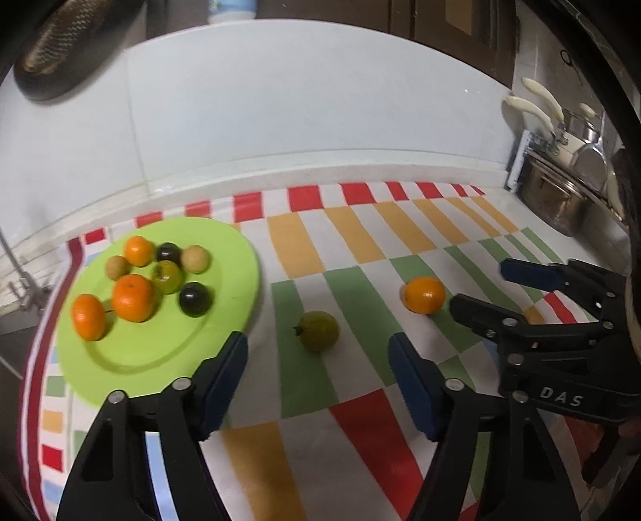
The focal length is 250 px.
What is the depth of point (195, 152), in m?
0.25
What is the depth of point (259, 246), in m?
0.25
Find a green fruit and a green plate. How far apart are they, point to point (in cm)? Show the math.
Green fruit: at (319, 331), depth ≈ 15.5 cm
Green plate: at (224, 257), depth ≈ 21.4 cm
Gap across the image ≈ 10.0 cm
Depth gap = 21.4 - 15.5 = 5.9 cm
Distance = √(gap across the image² + depth gap²) = √(10.0² + 5.9²) = 11.6 cm
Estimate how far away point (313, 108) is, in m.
0.26
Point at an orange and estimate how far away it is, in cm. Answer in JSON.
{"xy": [425, 295], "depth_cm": 17.7}
